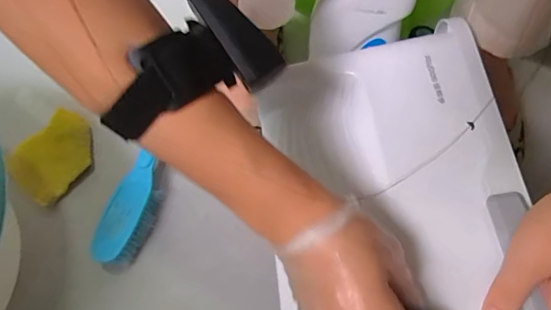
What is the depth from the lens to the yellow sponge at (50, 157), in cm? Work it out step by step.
Edges: (20, 189), (90, 125)
Real size parallel to the image plane ≈ 10.6 cm
Apparent size = √((90 - 20)² + (189 - 125)²) = 95 px
Focal length ≈ 430 px
Distance = focal length × real size / apparent size = 430 × 10.6 / 95 = 48.0 cm
